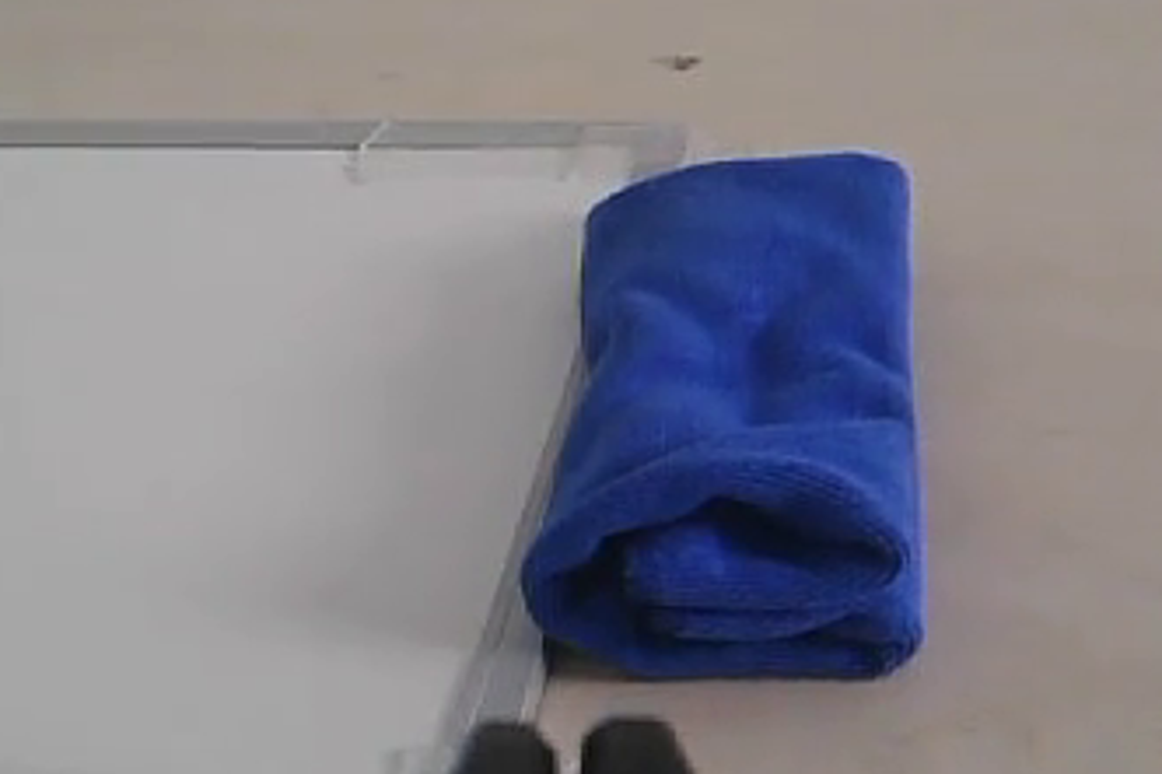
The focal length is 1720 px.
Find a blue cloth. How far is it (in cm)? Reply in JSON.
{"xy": [726, 530], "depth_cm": 34.9}
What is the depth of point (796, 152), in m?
0.53
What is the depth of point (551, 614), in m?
0.36
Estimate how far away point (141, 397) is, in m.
0.46
